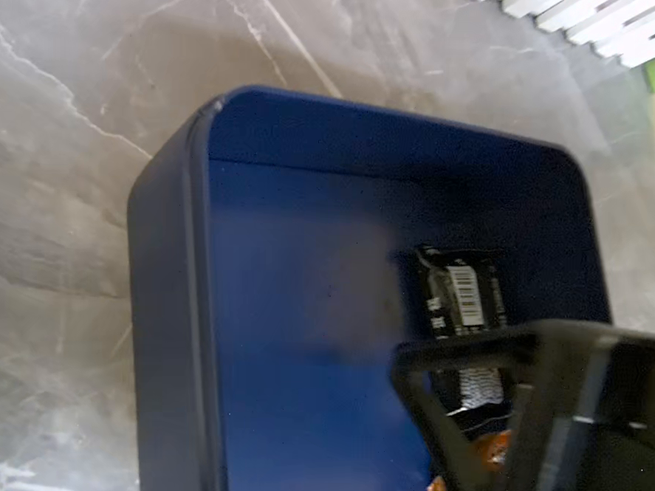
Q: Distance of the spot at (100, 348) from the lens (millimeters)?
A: Depth: 150 millimeters.
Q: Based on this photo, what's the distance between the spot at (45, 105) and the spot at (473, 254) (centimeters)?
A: Best guess: 20.0 centimeters.
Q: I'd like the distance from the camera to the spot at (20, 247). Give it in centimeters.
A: Around 14.0 centimeters.
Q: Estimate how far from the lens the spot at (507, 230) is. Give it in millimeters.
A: Somewhere near 264 millimeters.
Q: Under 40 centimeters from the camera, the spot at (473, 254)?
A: Yes
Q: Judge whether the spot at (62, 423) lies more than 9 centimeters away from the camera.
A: Yes
